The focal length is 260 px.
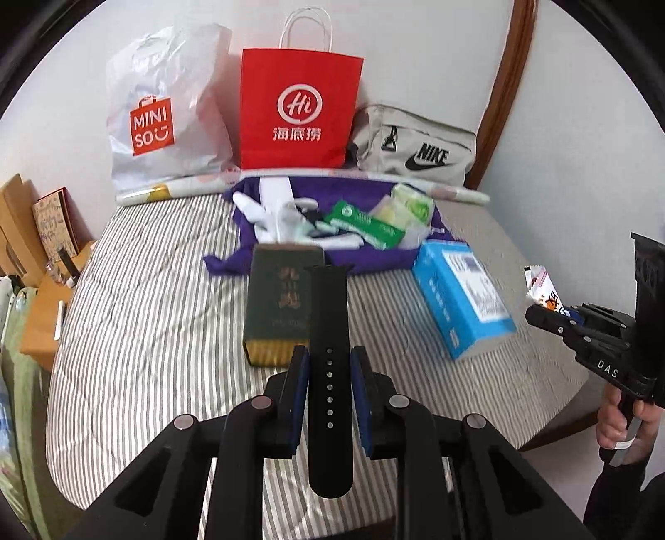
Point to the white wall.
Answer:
(437,54)

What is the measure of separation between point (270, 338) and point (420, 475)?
0.554 feet

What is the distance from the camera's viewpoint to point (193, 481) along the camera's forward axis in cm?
4.8

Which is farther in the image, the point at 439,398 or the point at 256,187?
the point at 256,187

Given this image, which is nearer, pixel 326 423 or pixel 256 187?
pixel 326 423

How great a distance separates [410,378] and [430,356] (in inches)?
1.68

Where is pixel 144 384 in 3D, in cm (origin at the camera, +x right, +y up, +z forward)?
(-19.3, -10.1, 20.3)

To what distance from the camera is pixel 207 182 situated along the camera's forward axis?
1.293 feet

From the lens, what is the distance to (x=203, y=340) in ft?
0.83

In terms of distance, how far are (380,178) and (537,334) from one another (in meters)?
0.43

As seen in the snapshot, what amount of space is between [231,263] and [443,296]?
259 millimetres

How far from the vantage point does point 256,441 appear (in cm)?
6.1

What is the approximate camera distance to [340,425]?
4.06 inches

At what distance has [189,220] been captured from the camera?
1.211 feet

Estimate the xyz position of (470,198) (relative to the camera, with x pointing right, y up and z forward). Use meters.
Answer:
(0.376, 0.238, 0.570)

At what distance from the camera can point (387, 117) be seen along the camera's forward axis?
46.1 centimetres

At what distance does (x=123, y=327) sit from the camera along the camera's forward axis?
0.24 m

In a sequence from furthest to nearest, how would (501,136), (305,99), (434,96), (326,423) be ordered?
(501,136), (434,96), (305,99), (326,423)
